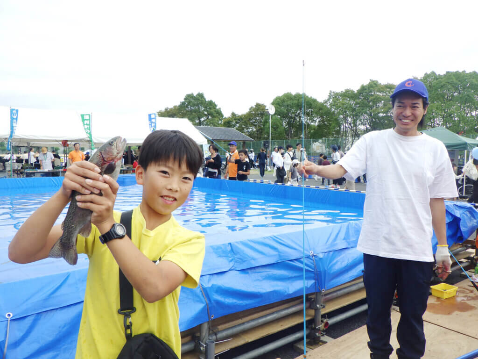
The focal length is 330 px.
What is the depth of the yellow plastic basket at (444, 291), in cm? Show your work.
Endpoints: (430, 287), (456, 293)
Real size ≈ 32.5 cm
Size in the image = sqrt((456 - 430)^2 + (293 - 287)^2) = 27 px
Depth = focal length * real size / size in the image = 330 * 32.5 / 27 = 397.2 cm
